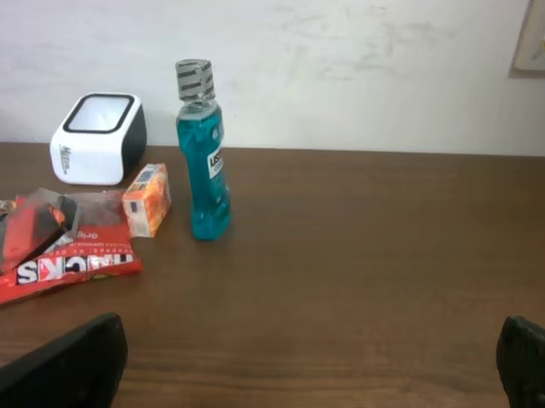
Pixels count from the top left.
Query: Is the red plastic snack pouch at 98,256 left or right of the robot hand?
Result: left
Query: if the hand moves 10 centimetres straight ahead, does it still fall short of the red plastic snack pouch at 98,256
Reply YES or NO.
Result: YES
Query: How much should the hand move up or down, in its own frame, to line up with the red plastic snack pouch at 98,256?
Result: 11.9 centimetres down
